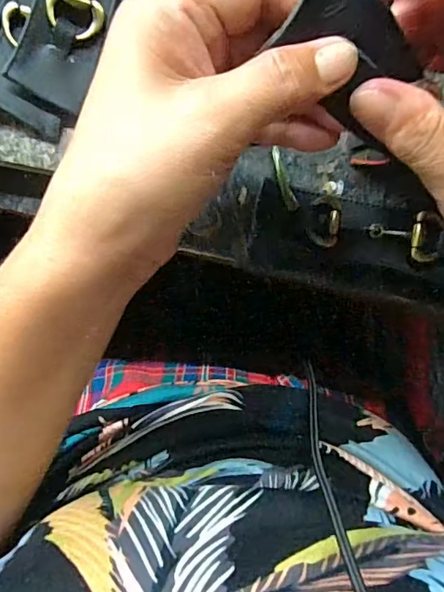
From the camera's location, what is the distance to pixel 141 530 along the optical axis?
217 mm

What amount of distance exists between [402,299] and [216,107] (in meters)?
0.168

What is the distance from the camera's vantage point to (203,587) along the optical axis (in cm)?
20.2

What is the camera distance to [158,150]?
0.149 m

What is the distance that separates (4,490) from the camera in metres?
0.232

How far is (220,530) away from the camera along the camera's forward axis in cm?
23.1

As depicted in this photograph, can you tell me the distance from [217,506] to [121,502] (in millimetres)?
47

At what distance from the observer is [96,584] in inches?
7.45

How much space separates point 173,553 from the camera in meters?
0.211

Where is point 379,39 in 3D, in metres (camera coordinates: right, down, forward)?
(0.053, -0.087, 0.171)

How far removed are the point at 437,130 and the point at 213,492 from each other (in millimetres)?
192

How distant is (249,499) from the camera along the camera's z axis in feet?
0.832

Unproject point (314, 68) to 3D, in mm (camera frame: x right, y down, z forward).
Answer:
(29, -73, 162)

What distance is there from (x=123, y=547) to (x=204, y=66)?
0.191m

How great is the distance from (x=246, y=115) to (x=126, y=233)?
5.3 centimetres

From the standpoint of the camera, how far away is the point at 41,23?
0.713 ft

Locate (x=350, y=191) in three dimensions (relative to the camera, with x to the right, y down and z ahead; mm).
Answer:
(66, -55, 264)

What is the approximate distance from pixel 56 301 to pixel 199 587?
132 mm
